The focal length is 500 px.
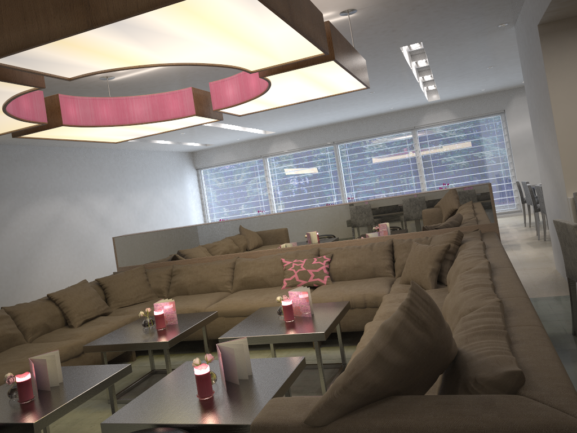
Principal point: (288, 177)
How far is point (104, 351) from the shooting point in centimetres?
321

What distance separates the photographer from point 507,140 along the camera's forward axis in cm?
1000

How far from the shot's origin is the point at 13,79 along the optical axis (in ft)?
7.52

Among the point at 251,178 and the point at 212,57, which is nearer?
the point at 212,57

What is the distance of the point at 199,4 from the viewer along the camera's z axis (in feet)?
5.77

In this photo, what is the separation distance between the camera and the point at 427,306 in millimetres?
1297

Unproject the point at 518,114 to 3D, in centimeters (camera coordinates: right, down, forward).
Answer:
(455, -125, 985)

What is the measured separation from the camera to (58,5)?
6.02 feet

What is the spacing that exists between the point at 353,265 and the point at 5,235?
17.6 feet

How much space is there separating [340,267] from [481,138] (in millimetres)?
7157

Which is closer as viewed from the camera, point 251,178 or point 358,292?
point 358,292

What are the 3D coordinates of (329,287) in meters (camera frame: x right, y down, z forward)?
(0.33, 0.87, 3.94)

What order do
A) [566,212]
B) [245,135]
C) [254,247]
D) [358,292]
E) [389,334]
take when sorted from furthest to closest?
[245,135], [254,247], [566,212], [358,292], [389,334]

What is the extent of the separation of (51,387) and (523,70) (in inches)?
190

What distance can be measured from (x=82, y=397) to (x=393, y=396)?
1.68 m

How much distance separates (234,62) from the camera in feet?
8.45

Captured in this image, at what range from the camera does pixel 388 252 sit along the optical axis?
13.4 ft

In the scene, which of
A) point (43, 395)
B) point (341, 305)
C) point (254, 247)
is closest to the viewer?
point (43, 395)

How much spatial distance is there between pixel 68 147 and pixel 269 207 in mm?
4875

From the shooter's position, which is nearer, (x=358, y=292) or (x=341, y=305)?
(x=341, y=305)

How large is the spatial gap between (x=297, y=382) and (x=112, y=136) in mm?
2548

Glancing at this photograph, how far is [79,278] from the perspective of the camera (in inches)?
321

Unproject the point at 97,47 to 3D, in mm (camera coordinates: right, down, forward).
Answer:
(-779, -529, 2035)
